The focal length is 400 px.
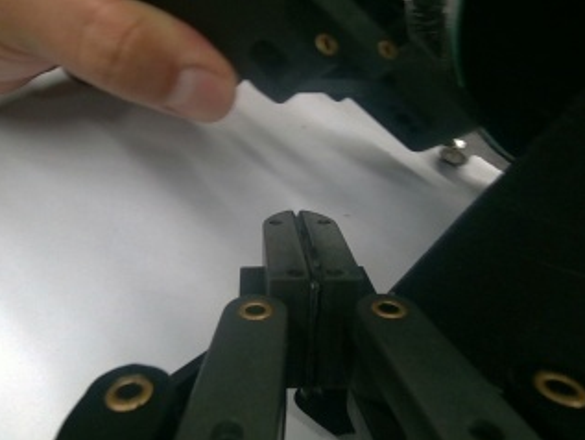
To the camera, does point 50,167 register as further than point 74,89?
No

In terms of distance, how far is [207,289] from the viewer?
121 mm

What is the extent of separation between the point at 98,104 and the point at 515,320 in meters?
0.167

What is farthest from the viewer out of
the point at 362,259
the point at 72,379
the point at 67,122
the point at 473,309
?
the point at 67,122

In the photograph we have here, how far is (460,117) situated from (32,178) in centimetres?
14.5

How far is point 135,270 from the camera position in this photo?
4.78 inches

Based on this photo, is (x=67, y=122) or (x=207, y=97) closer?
(x=207, y=97)

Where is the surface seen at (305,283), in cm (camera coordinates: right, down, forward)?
(0.2, 1.2, 7.5)

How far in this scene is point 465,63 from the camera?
12.1cm

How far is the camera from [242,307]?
2.73 inches

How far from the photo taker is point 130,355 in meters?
0.106

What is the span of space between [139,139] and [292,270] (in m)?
0.106

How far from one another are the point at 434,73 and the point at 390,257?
0.058m

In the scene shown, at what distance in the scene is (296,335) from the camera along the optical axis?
7.5 centimetres

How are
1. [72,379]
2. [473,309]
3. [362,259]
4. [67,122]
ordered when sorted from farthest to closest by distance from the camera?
[67,122] > [362,259] > [72,379] > [473,309]

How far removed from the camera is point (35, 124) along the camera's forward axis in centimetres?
15.4

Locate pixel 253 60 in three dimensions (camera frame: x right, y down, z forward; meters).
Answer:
(-0.009, -0.037, 0.092)

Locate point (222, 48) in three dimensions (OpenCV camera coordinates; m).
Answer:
(-0.016, -0.039, 0.091)

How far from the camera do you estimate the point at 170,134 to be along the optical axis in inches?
6.26

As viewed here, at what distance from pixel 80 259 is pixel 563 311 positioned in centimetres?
12.2

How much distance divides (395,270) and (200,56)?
0.089 m

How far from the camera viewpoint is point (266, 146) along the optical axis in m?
0.161
